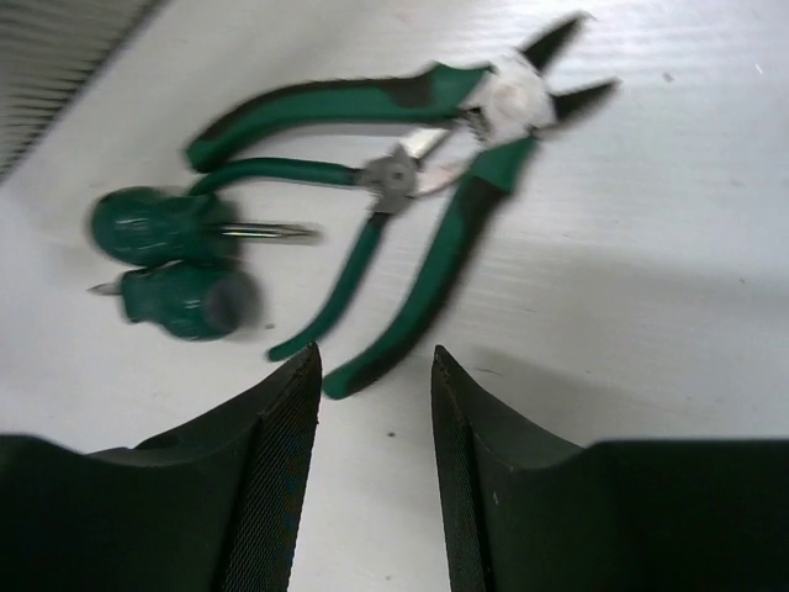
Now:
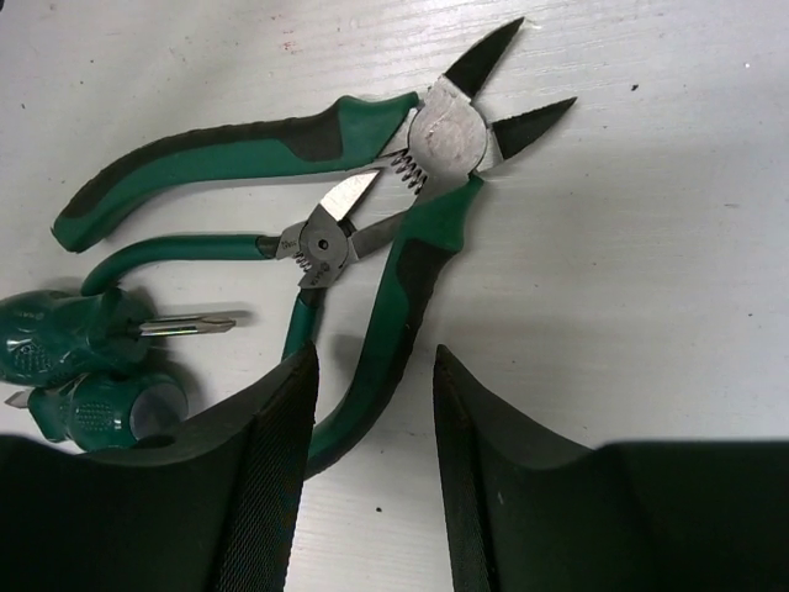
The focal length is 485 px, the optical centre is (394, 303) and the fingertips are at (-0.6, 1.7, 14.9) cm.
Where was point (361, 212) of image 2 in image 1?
[433, 155]
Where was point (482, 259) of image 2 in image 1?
[528, 202]
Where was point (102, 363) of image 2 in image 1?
[192, 251]
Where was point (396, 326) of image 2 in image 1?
[448, 252]
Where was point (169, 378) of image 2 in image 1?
[240, 279]
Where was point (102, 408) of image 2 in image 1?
[183, 291]
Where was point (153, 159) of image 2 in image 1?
[278, 98]
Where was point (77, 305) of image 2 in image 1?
[181, 200]
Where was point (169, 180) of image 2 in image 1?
[288, 116]
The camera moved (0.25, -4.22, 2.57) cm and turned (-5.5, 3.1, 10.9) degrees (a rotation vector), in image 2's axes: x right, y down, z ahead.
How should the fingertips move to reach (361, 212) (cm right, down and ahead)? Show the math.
Match in image 1: (433, 155)
Lens distortion: small
Without the rotation = (433, 155) rotated by (5.5, -3.1, -10.9) degrees = (374, 100)
Shift in y = 100 - 212 = -112 px
Pixels from centre = 100 - 303 = -203 px
Depth = (focal length · move down - pixels from centre · move ahead) / shift = (485 · (-4.22) - (-203) · 2.57) / (-112) = (-2046.7 - (-521.71)) / (-112) = -1524.99 / (-112) = 13.6 cm
Right of the camera = (x - centre x) · depth / focal length = (361 - 394) · 13.6 / 485 = -0.9 cm
Down from the camera = (y - centre y) · depth / focal length = (212 - 303) · 13.6 / 485 = -2.6 cm
From the fingertips = (right, down, depth) - fingertips = (-0.9, -2.6, 13.6) - (-0.6, 1.7, 14.9) = (-0.3, -4.3, -1.3) cm
Is that point where the fingertips would close? no
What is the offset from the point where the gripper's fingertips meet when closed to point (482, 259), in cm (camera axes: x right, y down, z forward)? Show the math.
Match in image 1: (528, 202)
Lens distortion: small
Without the rotation = (528, 202) rotated by (5.5, -3.1, -10.9) degrees = (477, 132)
Shift in y = 132 - 259 = -127 px
Pixels from centre = 132 - 303 = -171 px
Depth = (focal length · move down - pixels from centre · move ahead) / shift = (485 · (-4.22) - (-171) · 2.57) / (-127) = (-2046.7 - (-439.47)) / (-127) = -1607.23 / (-127) = 12.7 cm
Right of the camera = (x - centre x) · depth / focal length = (482 - 394) · 12.7 / 485 = 2.3 cm
Down from the camera = (y - centre y) · depth / focal length = (259 - 303) · 12.7 / 485 = -1.2 cm
From the fingertips = (right, down, depth) - fingertips = (2.3, -1.2, 12.7) - (-0.6, 1.7, 14.9) = (2.9, -2.9, -2.2) cm
Is that point where the fingertips would close? no
